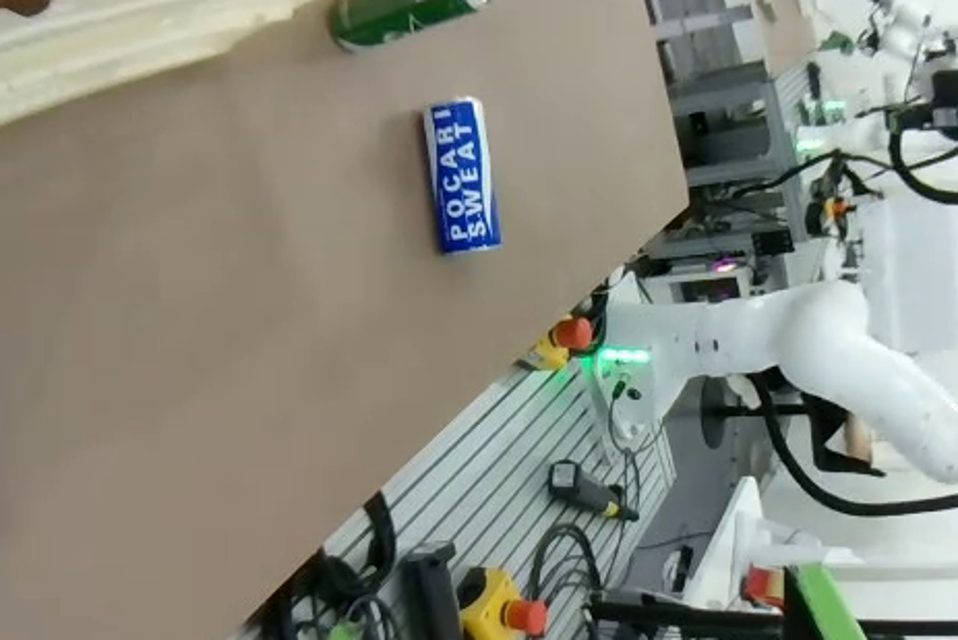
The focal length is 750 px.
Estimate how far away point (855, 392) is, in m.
0.96
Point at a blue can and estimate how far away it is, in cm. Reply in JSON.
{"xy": [454, 123], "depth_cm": 60.5}
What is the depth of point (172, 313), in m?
0.42
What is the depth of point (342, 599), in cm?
67.1
